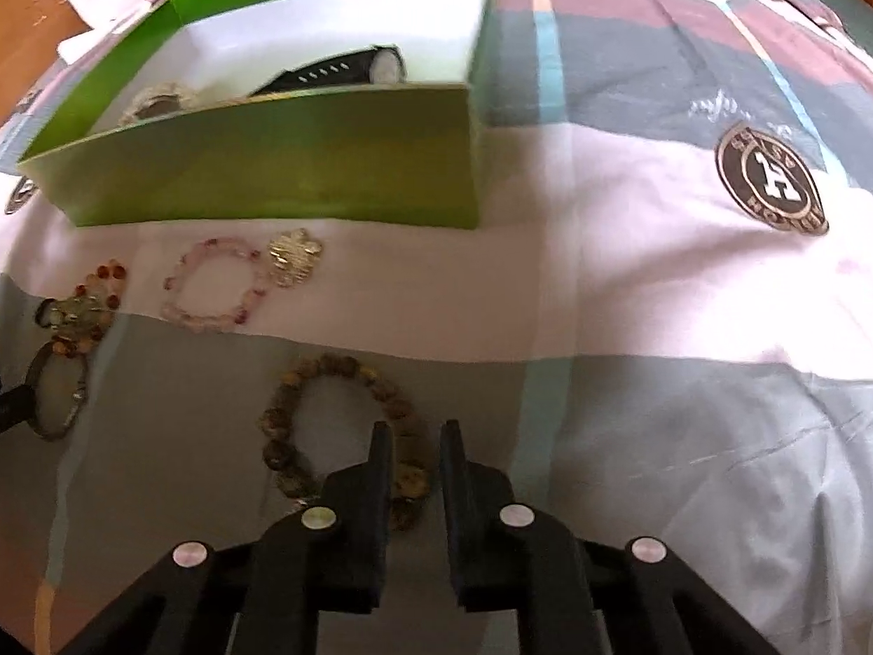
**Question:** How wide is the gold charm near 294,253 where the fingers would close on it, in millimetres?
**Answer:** 21

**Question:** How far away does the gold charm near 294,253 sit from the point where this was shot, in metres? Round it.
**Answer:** 0.18

